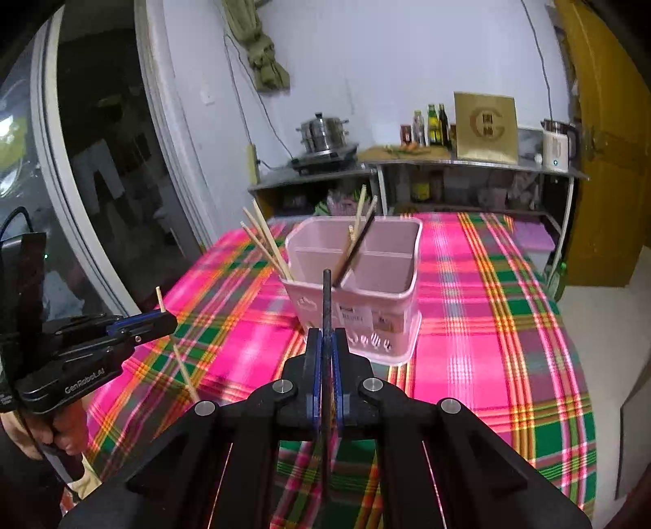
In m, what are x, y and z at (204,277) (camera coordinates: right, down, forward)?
(-0.284, 0.010, 0.547)

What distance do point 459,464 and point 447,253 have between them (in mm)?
437

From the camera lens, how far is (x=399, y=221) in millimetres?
268

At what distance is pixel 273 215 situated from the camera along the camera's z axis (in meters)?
1.53

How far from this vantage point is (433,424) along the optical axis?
0.06 m

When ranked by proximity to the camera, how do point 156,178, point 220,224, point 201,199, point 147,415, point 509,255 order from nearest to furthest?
point 147,415
point 509,255
point 201,199
point 220,224
point 156,178

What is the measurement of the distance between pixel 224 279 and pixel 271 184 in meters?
0.91

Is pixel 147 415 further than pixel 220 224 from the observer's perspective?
No

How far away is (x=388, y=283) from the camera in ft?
0.87

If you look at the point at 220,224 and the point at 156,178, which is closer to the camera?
the point at 220,224

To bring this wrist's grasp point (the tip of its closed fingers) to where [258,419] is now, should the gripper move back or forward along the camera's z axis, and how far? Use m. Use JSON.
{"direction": "back", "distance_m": 0.068}

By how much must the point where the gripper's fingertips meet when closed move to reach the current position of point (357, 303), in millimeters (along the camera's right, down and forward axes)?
(31, -7, 110)

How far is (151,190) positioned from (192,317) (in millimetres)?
2924

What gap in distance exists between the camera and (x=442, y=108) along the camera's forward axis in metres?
1.07

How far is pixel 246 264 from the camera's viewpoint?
1.803 feet

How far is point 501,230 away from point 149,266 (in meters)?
3.11

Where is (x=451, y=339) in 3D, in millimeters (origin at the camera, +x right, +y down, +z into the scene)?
(161, 83, 278)

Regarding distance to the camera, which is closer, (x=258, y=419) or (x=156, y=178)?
(x=258, y=419)

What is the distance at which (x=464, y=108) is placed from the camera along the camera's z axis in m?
0.75

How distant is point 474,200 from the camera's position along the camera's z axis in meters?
1.23

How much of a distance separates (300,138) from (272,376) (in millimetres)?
1624

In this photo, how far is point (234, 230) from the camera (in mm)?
745

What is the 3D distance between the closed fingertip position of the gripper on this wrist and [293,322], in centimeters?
24.9

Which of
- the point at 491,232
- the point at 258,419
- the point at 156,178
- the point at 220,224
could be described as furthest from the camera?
the point at 156,178

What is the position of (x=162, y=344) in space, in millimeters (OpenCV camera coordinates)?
(-301, 132, 385)

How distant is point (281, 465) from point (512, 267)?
17.61 inches

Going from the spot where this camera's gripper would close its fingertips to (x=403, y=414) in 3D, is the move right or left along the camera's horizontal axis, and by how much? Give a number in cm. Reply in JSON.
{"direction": "right", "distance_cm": 2.3}
